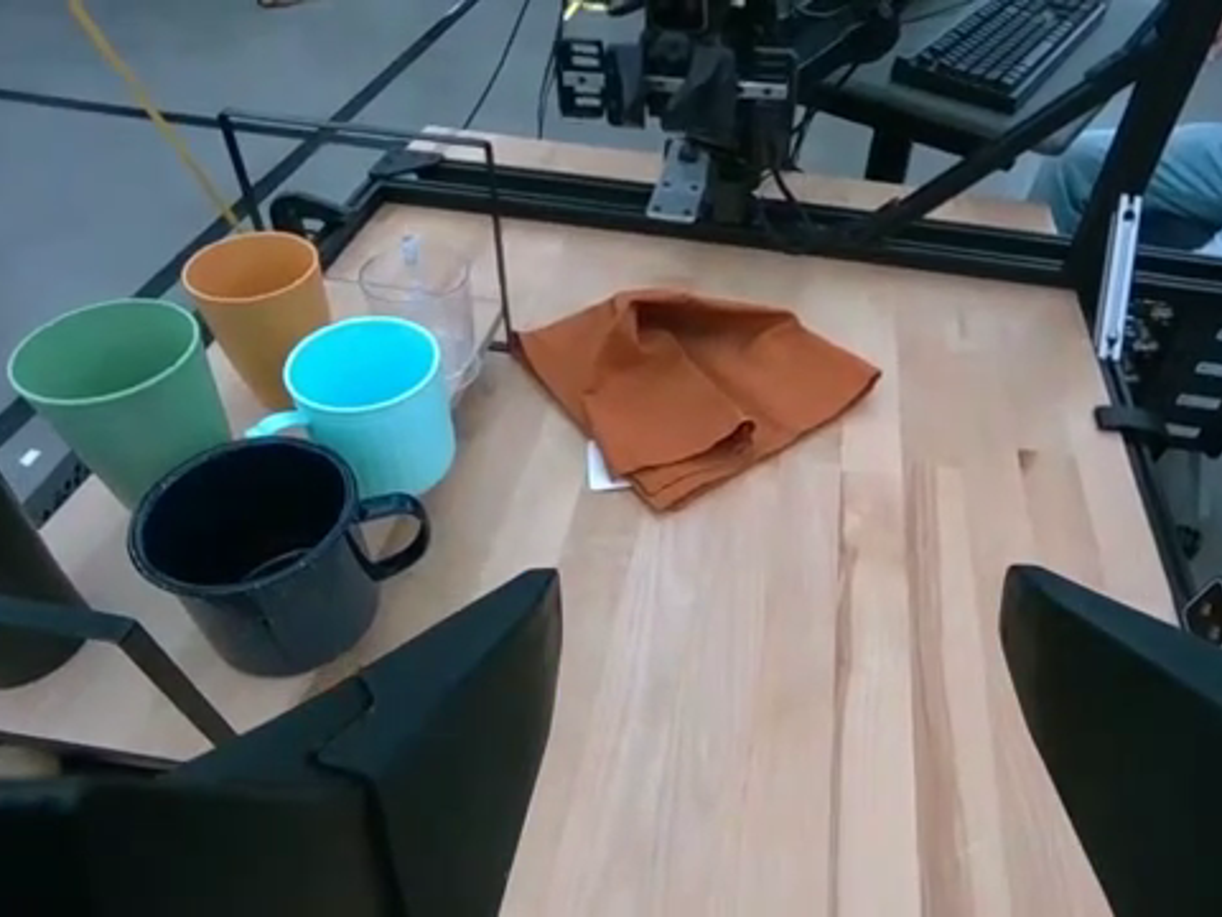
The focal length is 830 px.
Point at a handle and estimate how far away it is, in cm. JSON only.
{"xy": [395, 505], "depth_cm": 43.5}
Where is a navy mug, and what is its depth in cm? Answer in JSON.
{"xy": [243, 543], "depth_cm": 45.1}
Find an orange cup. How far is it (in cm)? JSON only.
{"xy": [255, 281], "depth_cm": 54.0}
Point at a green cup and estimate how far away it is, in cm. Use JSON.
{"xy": [108, 368], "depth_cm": 45.3}
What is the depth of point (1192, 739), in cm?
7.1
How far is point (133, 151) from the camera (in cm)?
266.5
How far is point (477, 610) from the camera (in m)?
0.09
